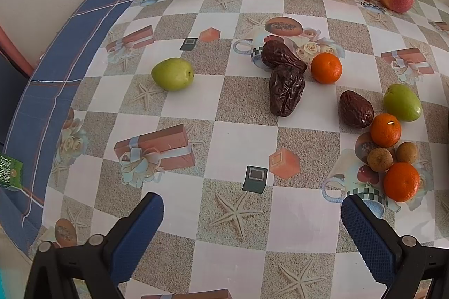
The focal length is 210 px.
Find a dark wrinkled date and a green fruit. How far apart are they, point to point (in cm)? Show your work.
Dark wrinkled date: at (286, 85), depth ≈ 19.9 cm
Green fruit: at (400, 101), depth ≈ 18.4 cm
Offset across the image ≈ 12.4 cm
Depth offset = 19.9 − 18.4 = 1.5 cm
Distance = √(offset across the image² + depth offset²) = √(12.4² + 1.5²) = 12.5 cm
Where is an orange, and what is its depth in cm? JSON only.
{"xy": [400, 184], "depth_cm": 15.4}
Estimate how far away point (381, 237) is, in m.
0.066
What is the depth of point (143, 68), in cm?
25.2
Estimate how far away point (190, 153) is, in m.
0.203
